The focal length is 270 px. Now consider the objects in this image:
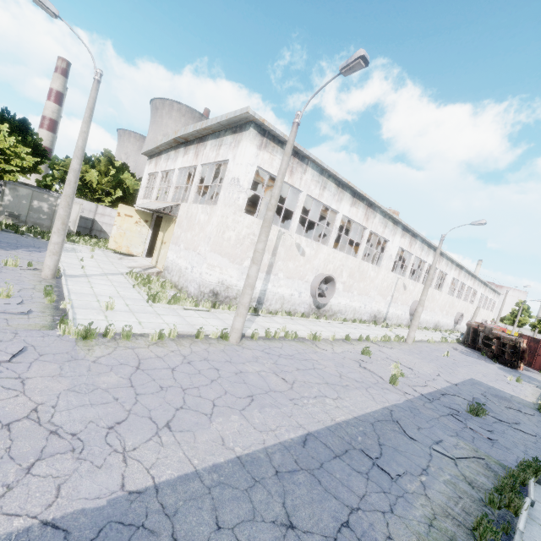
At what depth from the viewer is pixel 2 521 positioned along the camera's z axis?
2.94 m

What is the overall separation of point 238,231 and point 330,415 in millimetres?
10092

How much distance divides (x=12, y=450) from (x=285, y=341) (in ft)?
32.2

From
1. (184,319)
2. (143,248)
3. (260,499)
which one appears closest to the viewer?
(260,499)

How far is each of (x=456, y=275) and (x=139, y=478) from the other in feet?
149

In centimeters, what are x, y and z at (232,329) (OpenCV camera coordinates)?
(-143, 223, 1029)

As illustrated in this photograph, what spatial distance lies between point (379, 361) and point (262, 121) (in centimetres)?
1340

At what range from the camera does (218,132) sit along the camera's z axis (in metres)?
16.4

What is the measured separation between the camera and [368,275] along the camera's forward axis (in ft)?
78.3

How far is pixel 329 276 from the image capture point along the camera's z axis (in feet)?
65.4

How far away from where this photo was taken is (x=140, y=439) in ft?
15.0

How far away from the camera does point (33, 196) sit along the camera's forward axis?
76.9ft

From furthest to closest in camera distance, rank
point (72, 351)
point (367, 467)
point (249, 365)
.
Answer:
point (249, 365) → point (72, 351) → point (367, 467)

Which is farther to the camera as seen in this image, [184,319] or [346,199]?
[346,199]

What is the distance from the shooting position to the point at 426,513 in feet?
15.6

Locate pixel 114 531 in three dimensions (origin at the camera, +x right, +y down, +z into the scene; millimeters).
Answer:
(-1815, 3035, 3148)

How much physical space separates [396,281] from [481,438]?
20.7 meters

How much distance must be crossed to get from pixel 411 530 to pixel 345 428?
2.44m

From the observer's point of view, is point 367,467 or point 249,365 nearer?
point 367,467

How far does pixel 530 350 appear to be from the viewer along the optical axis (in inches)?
1120

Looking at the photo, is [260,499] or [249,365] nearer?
[260,499]

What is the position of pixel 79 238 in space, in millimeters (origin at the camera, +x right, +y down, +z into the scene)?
(-17243, -2867, 24469)

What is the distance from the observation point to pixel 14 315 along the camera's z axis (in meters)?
7.52
